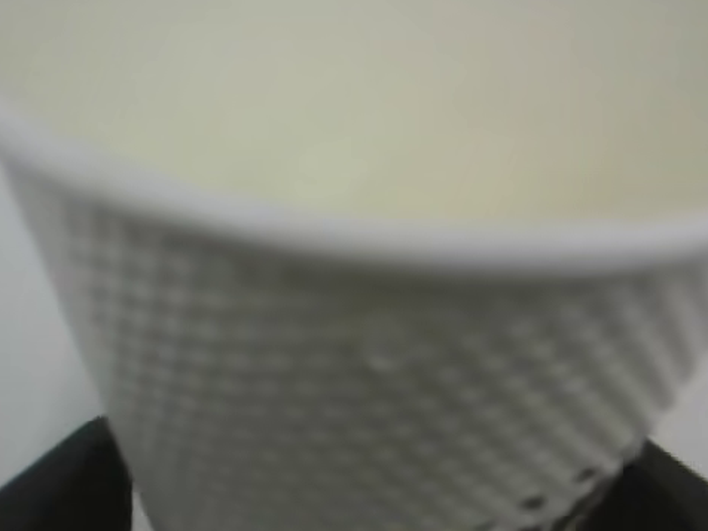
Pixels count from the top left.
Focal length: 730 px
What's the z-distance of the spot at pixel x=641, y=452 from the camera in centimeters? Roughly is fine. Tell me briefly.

Relative to the camera, the spot at pixel x=641, y=452 sits at a depth of 10 cm.

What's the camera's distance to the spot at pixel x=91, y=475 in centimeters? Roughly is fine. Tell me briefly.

The camera sees the spot at pixel x=91, y=475 at a depth of 10 cm.

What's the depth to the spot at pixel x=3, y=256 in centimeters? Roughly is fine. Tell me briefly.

The distance from the camera to the spot at pixel x=3, y=256 is 22 cm.

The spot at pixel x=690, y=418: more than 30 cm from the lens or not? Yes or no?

no

